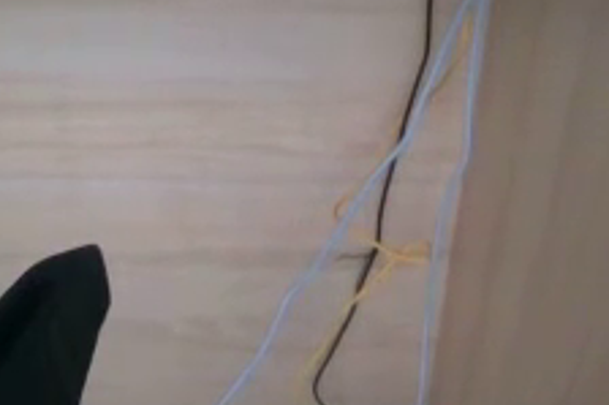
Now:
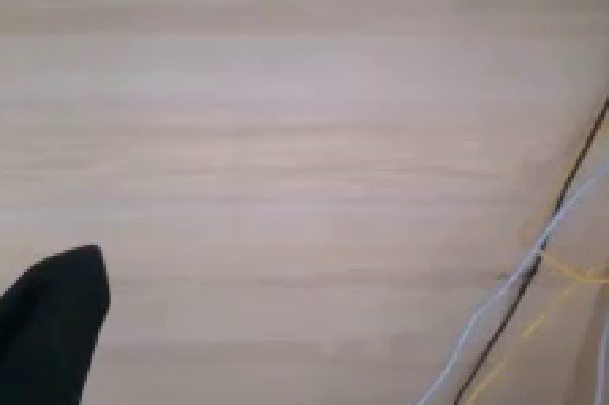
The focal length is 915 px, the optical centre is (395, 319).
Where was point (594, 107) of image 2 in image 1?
[408, 85]
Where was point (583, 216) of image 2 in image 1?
[413, 196]
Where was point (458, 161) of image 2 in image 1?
[279, 139]
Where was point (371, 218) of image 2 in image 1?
[199, 196]
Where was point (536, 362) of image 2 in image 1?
[392, 345]
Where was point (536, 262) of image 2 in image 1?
[375, 243]
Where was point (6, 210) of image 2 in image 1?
out of view
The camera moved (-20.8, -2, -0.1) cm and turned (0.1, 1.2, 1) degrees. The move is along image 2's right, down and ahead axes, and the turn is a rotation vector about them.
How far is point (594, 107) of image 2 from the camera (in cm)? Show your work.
Same point in image 1: (408, 85)
Lens distortion: small
Corrected for the turn = (408, 85) rotated by (-0.1, -1.2, -1) degrees = (385, 87)
Shift in x = 385 - 594 = -209 px
Pixels from centre = 385 - 395 = -10 px
Depth = (focal length × move right - pixels from centre × move ahead) / shift = (915 × (-20.8) - (-10) × (-0.1)) / (-209) = (-19032 - 1) / (-209) = -19033 / (-209) = 91.1 cm
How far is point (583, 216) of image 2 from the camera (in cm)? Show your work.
Same point in image 1: (413, 196)
Lens distortion: small
Corrected for the turn = (413, 196) rotated by (-0.1, -1.2, -1) degrees = (392, 198)
Shift in x = 392 - 583 = -191 px
Pixels from centre = 392 - 395 = -3 px
Depth = (focal length × move right - pixels from centre × move ahead) / shift = (915 × (-20.8) - (-3) × (-0.1)) / (-191) = (-19032 - 0.3) / (-191) = -19032.3 / (-191) = 99.6 cm
